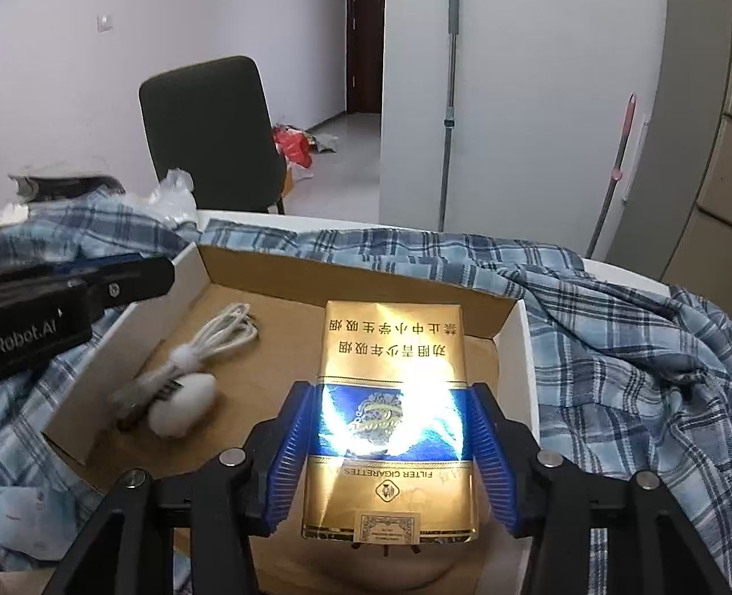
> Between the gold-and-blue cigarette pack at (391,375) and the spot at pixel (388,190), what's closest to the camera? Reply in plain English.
Weighing the gold-and-blue cigarette pack at (391,375) against the spot at pixel (388,190) for camera distance, the nearer is the gold-and-blue cigarette pack at (391,375).
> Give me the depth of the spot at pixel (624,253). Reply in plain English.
From where the picture was taken, the spot at pixel (624,253) is about 98.8 centimeters away.
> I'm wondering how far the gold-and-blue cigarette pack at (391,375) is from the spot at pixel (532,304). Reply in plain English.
The gold-and-blue cigarette pack at (391,375) lies at a distance from the spot at pixel (532,304) of about 18.2 centimeters.
